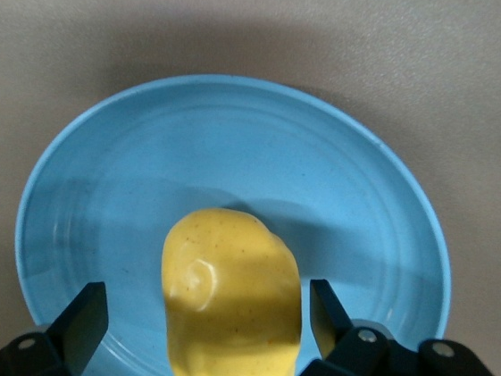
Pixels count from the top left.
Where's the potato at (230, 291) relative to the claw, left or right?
right

